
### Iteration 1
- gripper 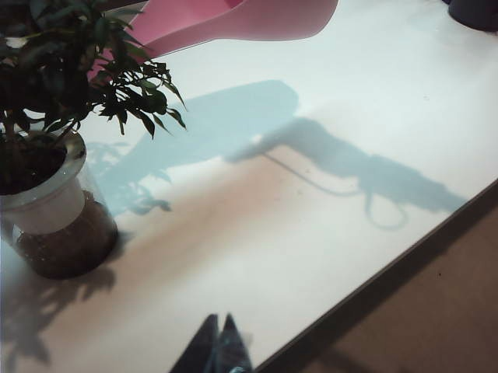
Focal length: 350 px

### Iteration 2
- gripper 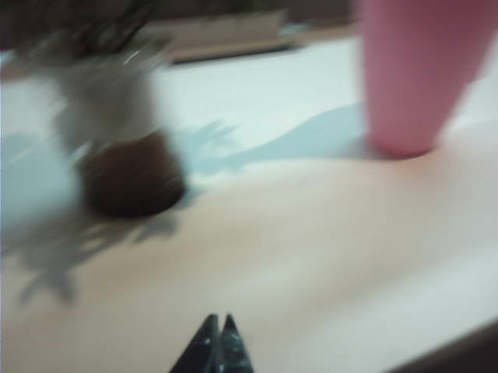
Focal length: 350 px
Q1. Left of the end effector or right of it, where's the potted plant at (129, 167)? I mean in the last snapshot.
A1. left

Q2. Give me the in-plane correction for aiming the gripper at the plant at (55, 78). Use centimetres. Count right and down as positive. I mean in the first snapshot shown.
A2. [-11.3, -3.3]

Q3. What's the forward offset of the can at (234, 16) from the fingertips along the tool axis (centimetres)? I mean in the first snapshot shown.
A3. 33.7

